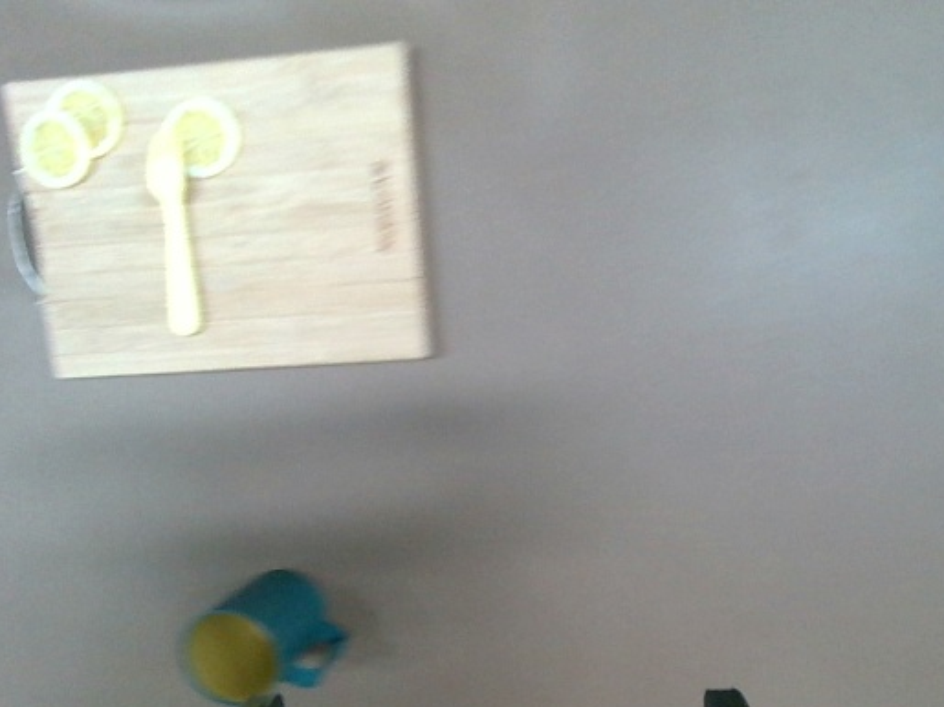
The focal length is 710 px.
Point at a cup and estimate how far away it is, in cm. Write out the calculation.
Pixel: (268, 636)
Opposite edges: (229, 595), (284, 682)
Size in the image = sqrt((284 - 229)**2 + (682 - 595)**2) = 103 px
Physical size ~ 8.2 cm
Distance = focal length * physical size / size in the image = 710 * 8.2 / 103 = 56.5 cm
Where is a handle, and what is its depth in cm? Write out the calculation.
Pixel: (178, 246)
Opposite edges: (178, 201), (185, 335)
Size in the image = sqrt((185 - 178)**2 + (335 - 201)**2) = 134 px
Physical size ~ 10.6 cm
Distance = focal length * physical size / size in the image = 710 * 10.6 / 134 = 56.2 cm
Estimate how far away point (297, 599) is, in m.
0.591
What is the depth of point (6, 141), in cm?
57.9
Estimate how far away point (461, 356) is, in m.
0.579
